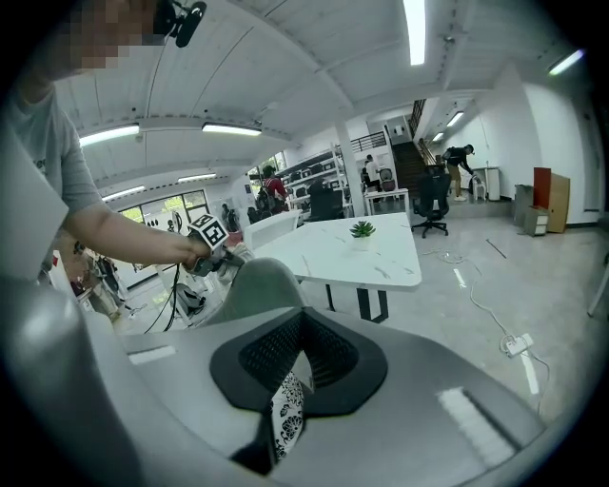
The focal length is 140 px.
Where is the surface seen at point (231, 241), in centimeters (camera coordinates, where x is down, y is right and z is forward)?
(9.6, -188.7, 347.6)

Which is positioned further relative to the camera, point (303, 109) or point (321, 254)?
point (303, 109)

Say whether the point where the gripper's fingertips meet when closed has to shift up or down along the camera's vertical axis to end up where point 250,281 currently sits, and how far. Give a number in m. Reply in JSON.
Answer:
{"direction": "down", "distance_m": 0.087}

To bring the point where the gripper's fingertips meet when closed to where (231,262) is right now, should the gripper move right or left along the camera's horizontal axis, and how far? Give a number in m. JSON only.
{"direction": "left", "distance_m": 0.220}

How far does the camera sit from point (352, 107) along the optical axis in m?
2.381

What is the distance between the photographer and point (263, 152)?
13.862 feet

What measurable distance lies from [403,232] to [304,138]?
4172 millimetres

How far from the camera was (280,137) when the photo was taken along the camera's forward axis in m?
3.335

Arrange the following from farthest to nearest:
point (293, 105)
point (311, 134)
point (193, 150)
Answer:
point (311, 134), point (193, 150), point (293, 105)

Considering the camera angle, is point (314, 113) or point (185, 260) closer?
point (185, 260)

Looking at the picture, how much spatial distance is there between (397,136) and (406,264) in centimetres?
1009.9

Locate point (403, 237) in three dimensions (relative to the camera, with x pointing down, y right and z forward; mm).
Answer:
(0, 334, 431)

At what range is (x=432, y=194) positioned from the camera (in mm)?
1622

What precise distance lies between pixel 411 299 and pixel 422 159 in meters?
6.808

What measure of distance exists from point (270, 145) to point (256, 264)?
4.610m

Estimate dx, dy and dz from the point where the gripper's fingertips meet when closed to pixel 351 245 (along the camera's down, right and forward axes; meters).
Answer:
(-0.024, 0.168, 0.377)

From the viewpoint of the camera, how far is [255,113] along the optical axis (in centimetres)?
225.9

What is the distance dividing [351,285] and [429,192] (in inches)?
90.33

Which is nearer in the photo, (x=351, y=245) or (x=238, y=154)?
(x=351, y=245)

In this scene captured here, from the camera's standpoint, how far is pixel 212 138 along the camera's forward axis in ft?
8.372

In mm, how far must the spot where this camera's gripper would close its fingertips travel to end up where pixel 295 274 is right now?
285

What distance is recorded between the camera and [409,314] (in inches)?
34.21

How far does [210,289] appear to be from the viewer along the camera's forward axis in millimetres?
2000

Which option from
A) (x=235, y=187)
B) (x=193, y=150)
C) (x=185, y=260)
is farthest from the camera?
(x=235, y=187)

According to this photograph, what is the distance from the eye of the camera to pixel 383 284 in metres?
0.251

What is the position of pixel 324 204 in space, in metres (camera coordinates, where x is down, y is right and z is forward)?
(-0.429, 0.251, 1.863)

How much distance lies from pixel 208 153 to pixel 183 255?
4.325 metres
